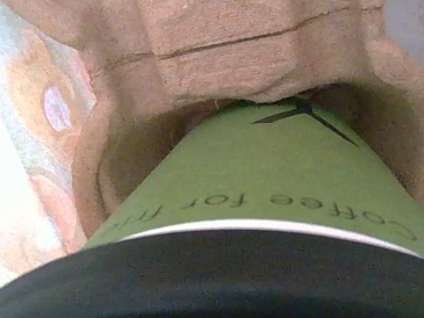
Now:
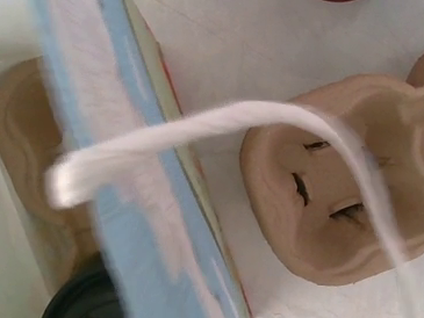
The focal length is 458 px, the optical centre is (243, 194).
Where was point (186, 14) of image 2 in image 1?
out of view
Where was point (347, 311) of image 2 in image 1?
out of view
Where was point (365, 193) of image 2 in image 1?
out of view
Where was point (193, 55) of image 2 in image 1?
out of view
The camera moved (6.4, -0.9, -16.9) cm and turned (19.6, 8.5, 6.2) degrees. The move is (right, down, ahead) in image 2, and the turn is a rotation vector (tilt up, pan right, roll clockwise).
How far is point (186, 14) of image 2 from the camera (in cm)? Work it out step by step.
Same point in image 1: out of view, so can't triangulate
Depth by eye: about 30.6 cm
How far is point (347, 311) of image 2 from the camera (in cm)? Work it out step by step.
Same point in image 1: out of view, so can't triangulate
Depth by eye: about 34.6 cm
